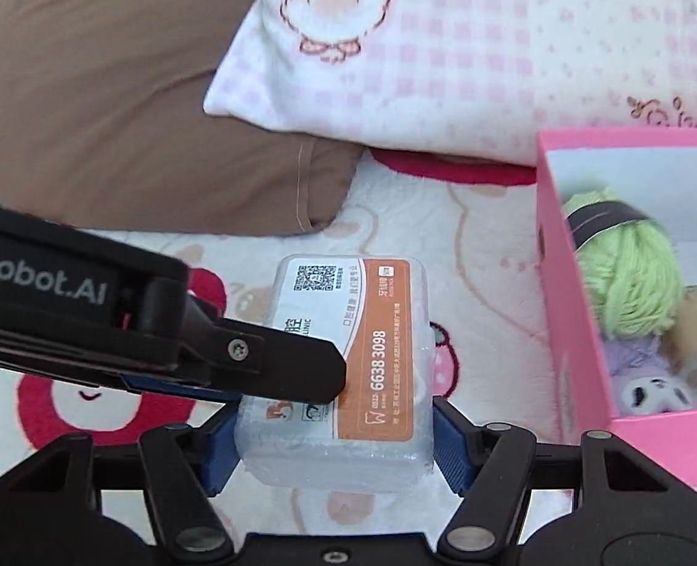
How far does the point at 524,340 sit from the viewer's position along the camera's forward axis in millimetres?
293

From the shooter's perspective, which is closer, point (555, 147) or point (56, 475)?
point (56, 475)

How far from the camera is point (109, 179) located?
0.458m

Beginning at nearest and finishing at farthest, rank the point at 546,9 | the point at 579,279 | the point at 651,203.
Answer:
the point at 579,279, the point at 651,203, the point at 546,9

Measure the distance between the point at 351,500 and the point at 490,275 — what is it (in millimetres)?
193

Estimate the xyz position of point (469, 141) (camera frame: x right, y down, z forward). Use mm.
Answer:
(107, -124, 380)

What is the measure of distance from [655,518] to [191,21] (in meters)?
0.526

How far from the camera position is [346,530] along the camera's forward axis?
23.1cm

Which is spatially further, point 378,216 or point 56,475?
point 378,216

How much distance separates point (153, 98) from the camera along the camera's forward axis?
0.425 meters

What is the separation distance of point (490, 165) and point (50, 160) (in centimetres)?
53.0

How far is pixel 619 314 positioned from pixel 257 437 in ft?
0.665

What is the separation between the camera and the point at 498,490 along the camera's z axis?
69mm

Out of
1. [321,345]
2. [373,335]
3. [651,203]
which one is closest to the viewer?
[321,345]

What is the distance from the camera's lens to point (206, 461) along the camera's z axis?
0.092 metres

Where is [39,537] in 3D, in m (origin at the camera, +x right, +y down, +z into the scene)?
(-0.045, 0.037, 0.048)

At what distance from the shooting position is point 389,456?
0.108 m

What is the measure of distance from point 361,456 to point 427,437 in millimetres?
18

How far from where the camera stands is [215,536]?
0.056 metres

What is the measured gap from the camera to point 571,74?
340 mm

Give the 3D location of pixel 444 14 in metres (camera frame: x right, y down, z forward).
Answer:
(0.083, -0.228, 0.335)

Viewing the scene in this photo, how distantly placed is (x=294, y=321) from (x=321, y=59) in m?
0.286

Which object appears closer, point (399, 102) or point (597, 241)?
point (597, 241)
